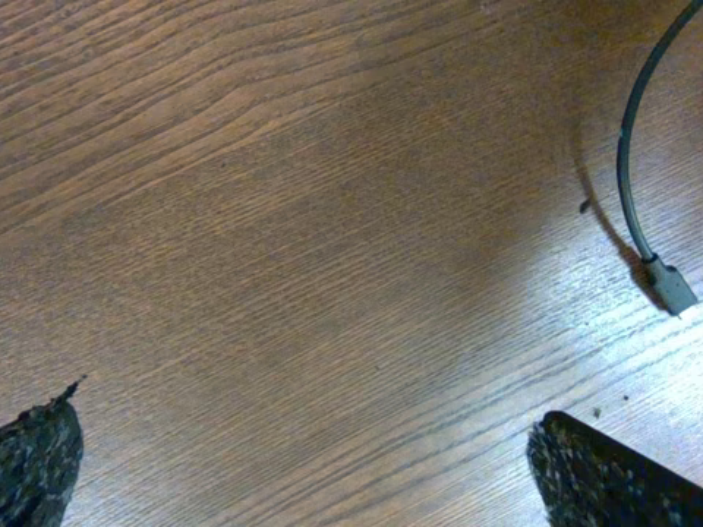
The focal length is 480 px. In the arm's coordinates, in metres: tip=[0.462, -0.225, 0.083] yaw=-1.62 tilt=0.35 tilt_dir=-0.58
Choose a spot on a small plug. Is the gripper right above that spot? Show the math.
Small plug: at (672, 290)
Where the gripper would land: (272, 318)
Gap right in the image ≈ 0.177 m
Gap up in the image ≈ 0.007 m
Image right, in the arm's axes = (cos(yaw), sin(yaw)) = (cos(-1.62), sin(-1.62)) = (-0.049, -0.999)
Image up, in the arm's axes = (-sin(yaw), cos(yaw)) = (0.999, -0.049)
Move = gap right * image right + gap up * image up = 0.177 * (-0.049, -0.999) + 0.007 * (0.999, -0.049) = (-0.002, -0.177) m
Goal = tip + move = (0.462, -0.225) + (-0.002, -0.177) = (0.460, -0.402) m
Length of the move = sqrt((-0.002)^2 + (-0.177)^2) = 0.177 m
Lined up (within 0.02 m)? 0.177 >= 0.02, so no
